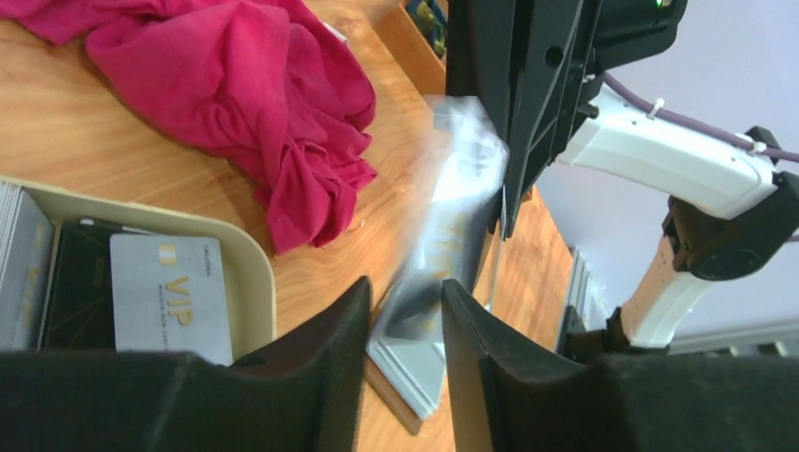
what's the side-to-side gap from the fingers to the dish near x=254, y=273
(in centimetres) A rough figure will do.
left 9
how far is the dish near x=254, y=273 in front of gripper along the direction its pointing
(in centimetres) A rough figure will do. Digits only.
6
